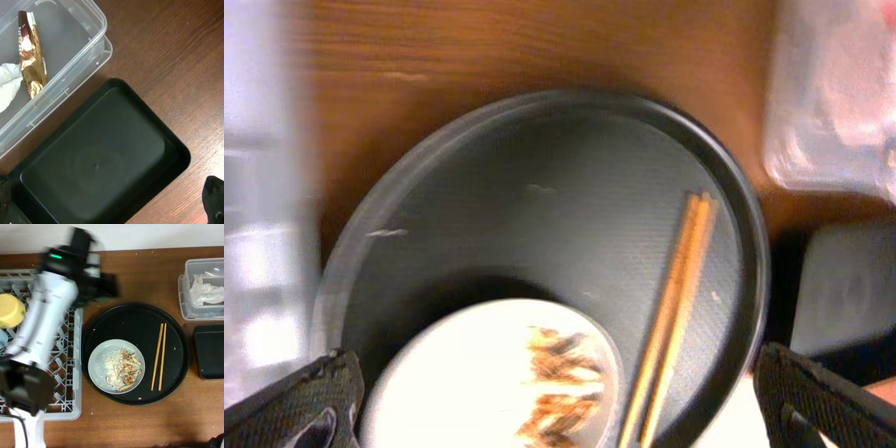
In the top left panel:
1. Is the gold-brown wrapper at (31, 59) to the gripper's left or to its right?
Left.
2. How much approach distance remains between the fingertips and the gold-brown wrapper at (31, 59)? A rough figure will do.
26 centimetres.
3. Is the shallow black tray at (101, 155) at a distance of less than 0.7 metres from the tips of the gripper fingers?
Yes.
